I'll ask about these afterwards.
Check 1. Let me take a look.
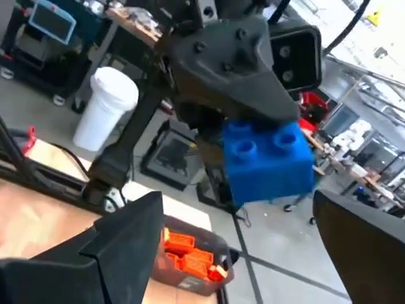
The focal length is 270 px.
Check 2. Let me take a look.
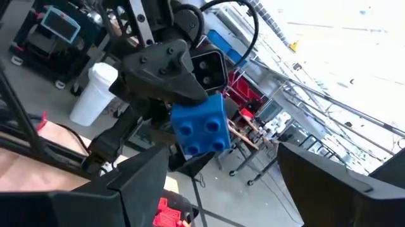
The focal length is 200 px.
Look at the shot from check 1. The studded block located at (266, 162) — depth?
4.1 in.
